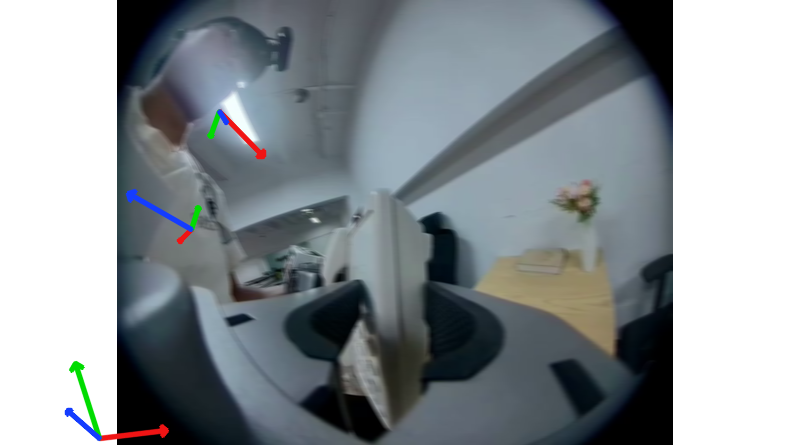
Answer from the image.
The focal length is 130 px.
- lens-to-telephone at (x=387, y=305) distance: 0.060 meters.
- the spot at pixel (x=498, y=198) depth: 0.647 meters.
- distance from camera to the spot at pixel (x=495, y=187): 0.646 meters.
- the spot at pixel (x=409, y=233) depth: 0.075 meters.
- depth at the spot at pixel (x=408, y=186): 1.300 meters.
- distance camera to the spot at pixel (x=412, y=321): 0.063 meters.
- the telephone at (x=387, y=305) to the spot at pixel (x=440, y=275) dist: 1.004 meters.
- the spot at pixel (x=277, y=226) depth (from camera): 4.586 meters.
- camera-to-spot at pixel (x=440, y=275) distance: 0.922 meters.
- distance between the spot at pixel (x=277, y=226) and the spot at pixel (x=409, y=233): 6.815 meters.
